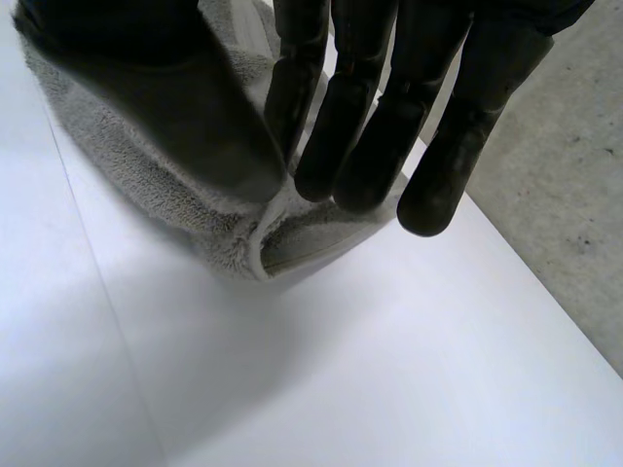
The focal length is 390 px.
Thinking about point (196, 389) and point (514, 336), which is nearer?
point (196, 389)

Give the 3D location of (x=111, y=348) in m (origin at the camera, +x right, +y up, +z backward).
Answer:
(-0.104, -0.063, -0.201)

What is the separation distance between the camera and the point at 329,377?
26.1cm

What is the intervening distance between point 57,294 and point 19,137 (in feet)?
0.380

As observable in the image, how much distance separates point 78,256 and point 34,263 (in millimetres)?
21

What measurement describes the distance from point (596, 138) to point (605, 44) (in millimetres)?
113

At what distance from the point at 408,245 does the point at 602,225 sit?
0.281 m

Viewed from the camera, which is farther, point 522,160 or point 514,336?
point 522,160

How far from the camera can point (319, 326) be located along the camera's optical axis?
282 millimetres

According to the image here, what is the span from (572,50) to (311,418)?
54.9 cm

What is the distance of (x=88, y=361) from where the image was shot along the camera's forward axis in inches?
7.57

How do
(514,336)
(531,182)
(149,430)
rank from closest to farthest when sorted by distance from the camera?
1. (149,430)
2. (514,336)
3. (531,182)

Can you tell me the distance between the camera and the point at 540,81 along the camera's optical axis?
0.515 m

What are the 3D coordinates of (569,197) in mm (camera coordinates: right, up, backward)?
(348, 44, -505)

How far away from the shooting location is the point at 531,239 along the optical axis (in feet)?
1.770

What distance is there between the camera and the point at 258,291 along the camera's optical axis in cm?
27.1

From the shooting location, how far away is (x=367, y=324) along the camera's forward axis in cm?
30.8

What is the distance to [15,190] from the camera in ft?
0.732

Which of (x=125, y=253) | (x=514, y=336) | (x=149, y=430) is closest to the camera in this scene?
(x=149, y=430)

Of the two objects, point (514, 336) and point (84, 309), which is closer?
point (84, 309)

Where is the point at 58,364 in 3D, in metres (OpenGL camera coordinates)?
(-0.122, -0.066, -0.186)

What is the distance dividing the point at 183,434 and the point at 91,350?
0.064m

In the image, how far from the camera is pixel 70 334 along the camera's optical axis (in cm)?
19.5
